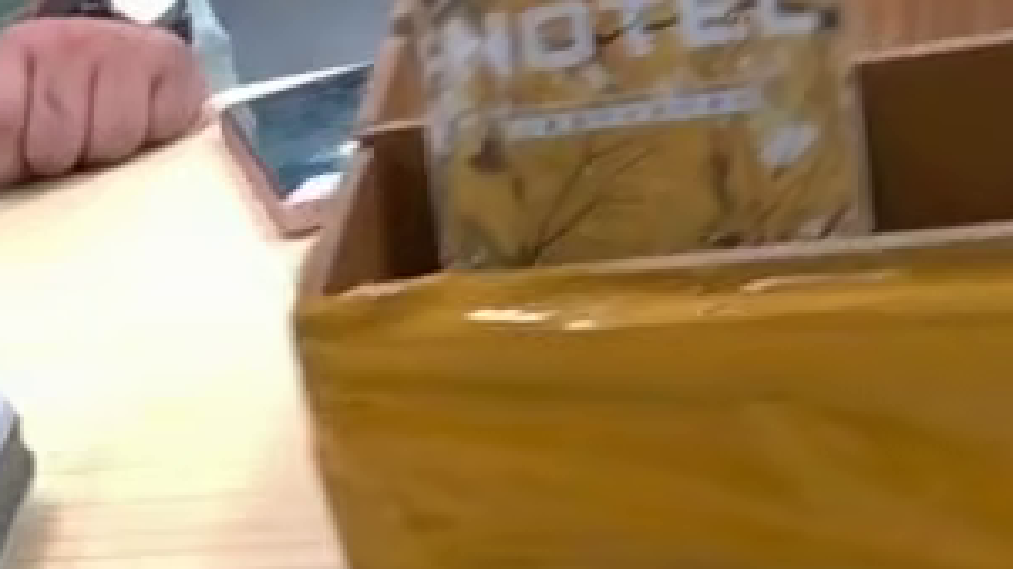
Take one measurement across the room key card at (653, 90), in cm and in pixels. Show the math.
Physical span ≈ 5.3 cm
Opposite edges: (423, 120), (853, 64)
Apparent span = √((853 - 423)² + (120 - 64)²) = 434 px
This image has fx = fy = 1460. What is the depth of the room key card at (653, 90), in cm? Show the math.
Depth = focal length × physical span / apparent span = 1460 × 5.3 / 434 = 17.8 cm
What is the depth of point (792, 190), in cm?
17.0
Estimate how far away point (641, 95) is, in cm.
17.8
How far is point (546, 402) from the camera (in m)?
0.163
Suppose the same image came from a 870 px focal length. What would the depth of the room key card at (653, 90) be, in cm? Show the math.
Depth = focal length × physical span / apparent span = 870 × 5.3 / 434 = 10.6 cm
